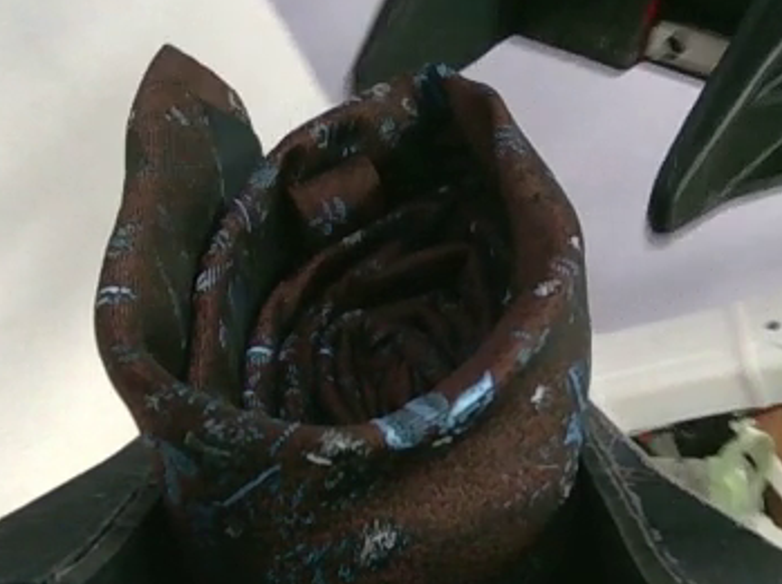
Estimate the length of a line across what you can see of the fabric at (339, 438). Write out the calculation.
Real span ≈ 4.4 cm
Opposite edges: (142, 432), (581, 447)
Apparent span = √((581 − 142)² + (447 − 432)²) = 439 px
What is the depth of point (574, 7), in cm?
27.1
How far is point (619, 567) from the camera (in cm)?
8.4
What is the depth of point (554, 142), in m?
0.845
